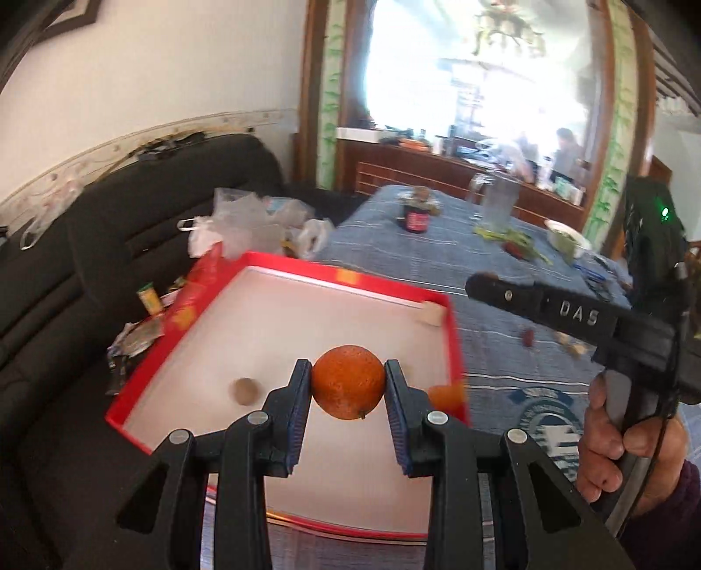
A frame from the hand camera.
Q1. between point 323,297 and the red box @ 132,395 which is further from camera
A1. Point 323,297.

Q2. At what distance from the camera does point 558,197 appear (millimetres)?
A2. 811mm.

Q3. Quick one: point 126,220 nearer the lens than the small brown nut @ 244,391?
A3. No.

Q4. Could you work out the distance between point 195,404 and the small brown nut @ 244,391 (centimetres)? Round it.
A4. 5cm.

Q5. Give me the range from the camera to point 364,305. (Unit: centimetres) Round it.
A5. 31cm.

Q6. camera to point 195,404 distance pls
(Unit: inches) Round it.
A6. 7in.

